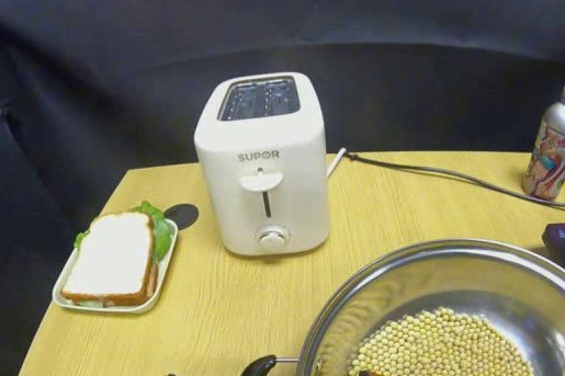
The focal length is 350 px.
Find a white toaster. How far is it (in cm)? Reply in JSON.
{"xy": [259, 134], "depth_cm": 29.3}
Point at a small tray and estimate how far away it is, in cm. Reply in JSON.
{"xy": [69, 304], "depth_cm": 32.5}
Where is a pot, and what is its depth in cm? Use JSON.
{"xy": [478, 276], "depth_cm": 27.0}
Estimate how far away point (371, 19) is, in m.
0.511
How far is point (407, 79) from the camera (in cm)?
58.0
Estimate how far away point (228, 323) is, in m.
0.320
